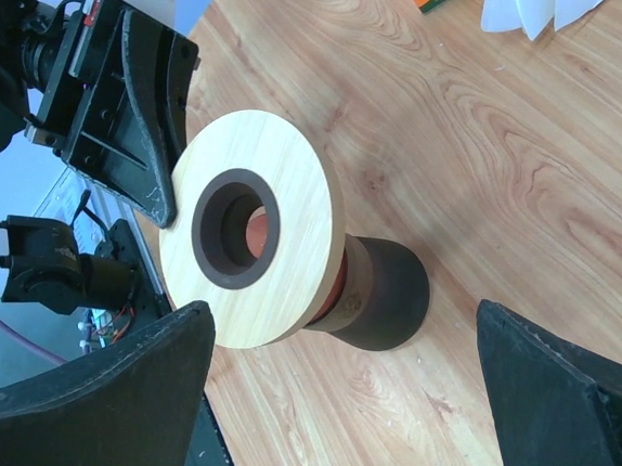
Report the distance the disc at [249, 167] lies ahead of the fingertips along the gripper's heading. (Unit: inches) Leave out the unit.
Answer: 3.9
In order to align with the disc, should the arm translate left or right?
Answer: left
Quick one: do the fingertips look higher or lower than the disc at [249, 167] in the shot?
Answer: lower
